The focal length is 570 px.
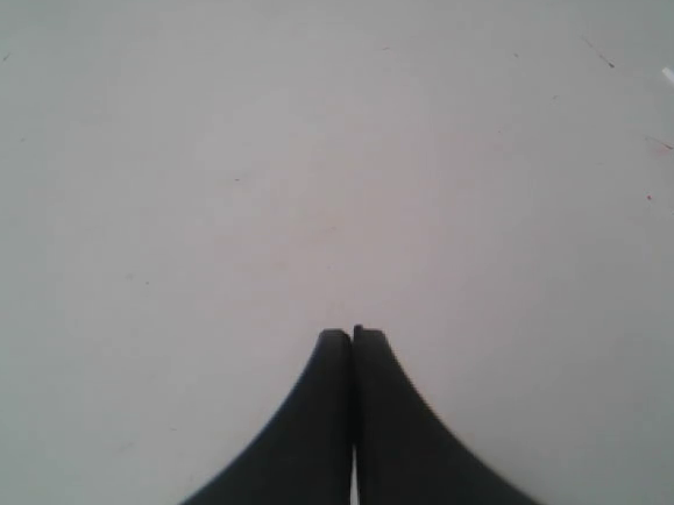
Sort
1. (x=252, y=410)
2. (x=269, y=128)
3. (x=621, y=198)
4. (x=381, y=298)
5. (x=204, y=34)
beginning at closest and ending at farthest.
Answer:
(x=252, y=410) < (x=381, y=298) < (x=621, y=198) < (x=269, y=128) < (x=204, y=34)

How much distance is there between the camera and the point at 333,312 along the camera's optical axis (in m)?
0.282

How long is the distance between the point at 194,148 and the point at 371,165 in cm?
11.7

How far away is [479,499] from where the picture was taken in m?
0.063

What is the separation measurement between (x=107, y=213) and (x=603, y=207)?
284mm

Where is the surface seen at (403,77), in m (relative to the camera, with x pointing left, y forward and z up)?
(-0.049, 0.419, 0.130)

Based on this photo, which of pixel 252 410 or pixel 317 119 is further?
pixel 317 119

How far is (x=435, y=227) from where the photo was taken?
0.318 metres

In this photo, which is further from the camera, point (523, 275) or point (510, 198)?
point (510, 198)

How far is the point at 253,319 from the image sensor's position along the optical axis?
28.1 cm

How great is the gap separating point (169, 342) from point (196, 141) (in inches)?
6.17

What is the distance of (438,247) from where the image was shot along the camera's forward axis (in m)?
0.308

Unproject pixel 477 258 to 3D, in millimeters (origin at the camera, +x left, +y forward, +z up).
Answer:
(-74, 300, -3)

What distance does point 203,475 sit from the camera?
9.27 inches

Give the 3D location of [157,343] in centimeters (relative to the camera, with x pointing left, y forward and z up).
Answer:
(8.4, 27.5, -4.3)

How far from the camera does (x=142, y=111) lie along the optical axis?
40.3 cm

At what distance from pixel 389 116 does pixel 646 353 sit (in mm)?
215

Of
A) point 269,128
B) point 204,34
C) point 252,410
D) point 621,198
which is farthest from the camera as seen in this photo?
point 204,34

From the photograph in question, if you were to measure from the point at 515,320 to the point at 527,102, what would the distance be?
0.609ft

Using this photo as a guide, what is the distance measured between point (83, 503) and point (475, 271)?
0.201 meters

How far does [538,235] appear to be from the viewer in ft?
1.016

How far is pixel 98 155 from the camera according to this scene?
37.3 cm

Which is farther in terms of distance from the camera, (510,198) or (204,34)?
(204,34)
